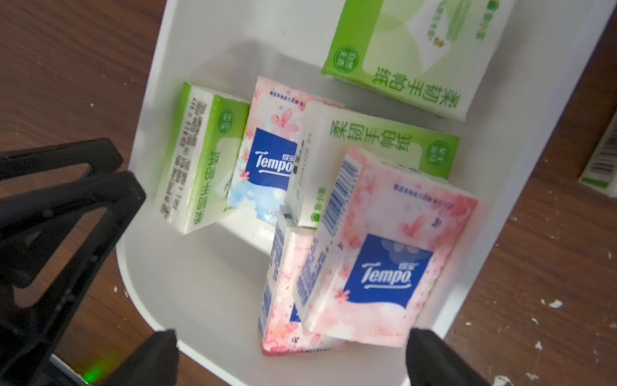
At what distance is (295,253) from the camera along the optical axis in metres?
0.154

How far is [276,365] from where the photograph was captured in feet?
0.584

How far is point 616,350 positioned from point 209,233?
9.40 inches

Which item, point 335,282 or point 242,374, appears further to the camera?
point 242,374

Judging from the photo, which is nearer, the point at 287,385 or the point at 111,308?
the point at 287,385

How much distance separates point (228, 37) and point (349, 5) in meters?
0.078

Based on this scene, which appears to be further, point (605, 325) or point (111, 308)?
point (111, 308)

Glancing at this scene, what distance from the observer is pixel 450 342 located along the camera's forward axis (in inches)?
7.91

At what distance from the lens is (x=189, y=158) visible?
0.159 metres

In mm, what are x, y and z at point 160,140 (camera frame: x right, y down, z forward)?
(-83, -27, 162)

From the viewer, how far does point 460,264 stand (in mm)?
132

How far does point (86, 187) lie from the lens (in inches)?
4.55

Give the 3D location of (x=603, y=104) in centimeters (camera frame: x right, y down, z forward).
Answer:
(14.6, -4.2, 16.9)

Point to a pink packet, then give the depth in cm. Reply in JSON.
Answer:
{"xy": [382, 260], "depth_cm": 13.4}

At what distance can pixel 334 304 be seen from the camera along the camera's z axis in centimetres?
13.8

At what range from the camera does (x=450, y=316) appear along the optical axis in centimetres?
13.4

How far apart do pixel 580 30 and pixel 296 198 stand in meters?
0.120

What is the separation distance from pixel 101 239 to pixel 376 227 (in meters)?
0.117
